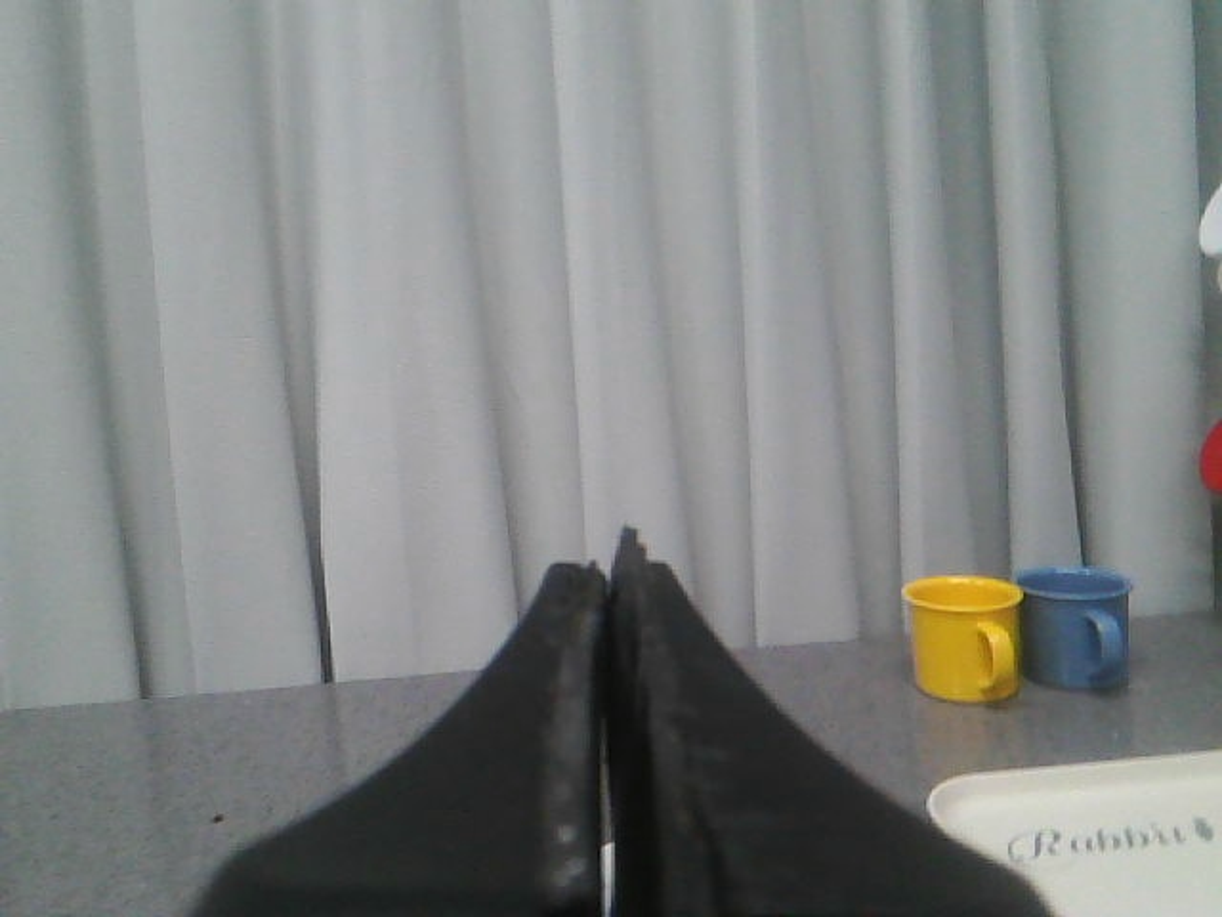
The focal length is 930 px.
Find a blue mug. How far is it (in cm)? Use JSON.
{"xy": [1075, 606], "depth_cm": 62.0}
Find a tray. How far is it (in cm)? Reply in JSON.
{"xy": [1117, 839], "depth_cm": 44.6}
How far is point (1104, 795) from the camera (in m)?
0.488
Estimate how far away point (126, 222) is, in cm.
74.4
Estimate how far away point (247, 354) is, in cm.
74.1
